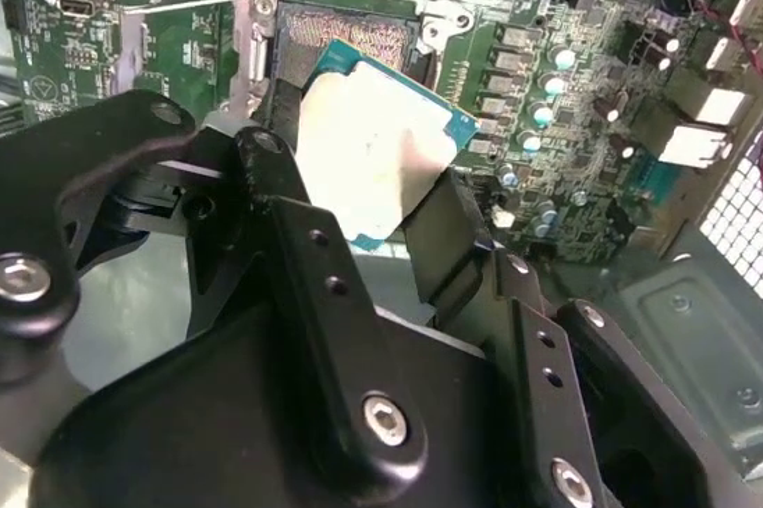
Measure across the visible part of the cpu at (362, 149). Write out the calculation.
True size ≈ 4.1 cm
Edge pixels: (299, 111), (428, 189)
Apparent size = √((428 − 299)² + (189 − 111)²) = 151 px
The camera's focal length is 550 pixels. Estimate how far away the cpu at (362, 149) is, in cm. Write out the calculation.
Depth = focal length × true size / apparent size = 550 × 4.1 / 151 = 14.9 cm
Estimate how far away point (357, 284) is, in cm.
8.1
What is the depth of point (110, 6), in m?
0.232
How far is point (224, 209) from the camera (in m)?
0.108
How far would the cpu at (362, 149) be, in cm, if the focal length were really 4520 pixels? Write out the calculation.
Depth = focal length × true size / apparent size = 4520 × 4.1 / 151 = 122.7 cm
